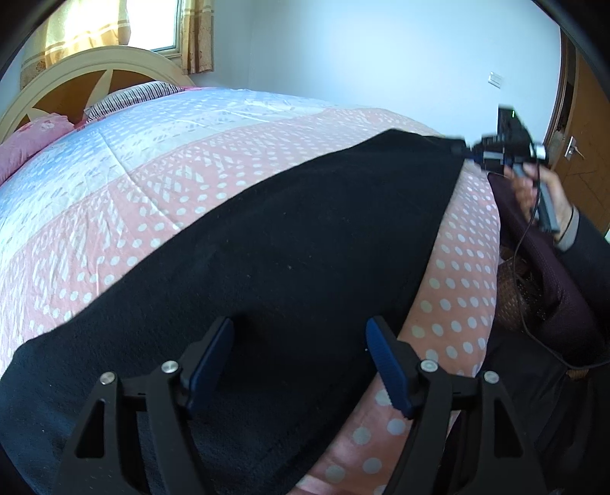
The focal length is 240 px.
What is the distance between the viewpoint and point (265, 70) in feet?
5.12

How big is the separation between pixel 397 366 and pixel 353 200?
0.16 meters

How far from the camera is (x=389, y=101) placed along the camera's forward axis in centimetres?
111.5

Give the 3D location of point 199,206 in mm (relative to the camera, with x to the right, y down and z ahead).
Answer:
(-90, -50, 197)

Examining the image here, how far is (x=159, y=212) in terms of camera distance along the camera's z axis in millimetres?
190

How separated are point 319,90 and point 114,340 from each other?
1.86m

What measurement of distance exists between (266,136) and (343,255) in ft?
0.91

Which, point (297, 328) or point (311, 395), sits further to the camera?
point (297, 328)

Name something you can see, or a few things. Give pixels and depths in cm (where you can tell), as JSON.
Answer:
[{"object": "headboard", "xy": [72, 76]}, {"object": "black pants", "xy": [289, 243], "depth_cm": 15.7}, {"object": "striped pillow", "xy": [129, 95]}, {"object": "bed", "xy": [160, 163], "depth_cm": 26.6}, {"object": "pink pillow", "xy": [34, 140]}, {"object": "curtained window", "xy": [167, 23]}]

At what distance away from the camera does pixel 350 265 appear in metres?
0.15

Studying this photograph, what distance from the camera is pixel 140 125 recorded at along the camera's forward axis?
44.3 cm

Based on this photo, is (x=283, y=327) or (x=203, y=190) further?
(x=203, y=190)

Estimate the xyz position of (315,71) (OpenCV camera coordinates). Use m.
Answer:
(0.131, -1.407, 1.305)

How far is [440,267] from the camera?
6.69 inches

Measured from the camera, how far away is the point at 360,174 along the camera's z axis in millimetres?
233

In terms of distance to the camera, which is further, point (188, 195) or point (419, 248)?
point (188, 195)

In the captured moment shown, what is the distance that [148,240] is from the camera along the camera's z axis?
165 millimetres

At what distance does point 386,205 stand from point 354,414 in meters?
0.17
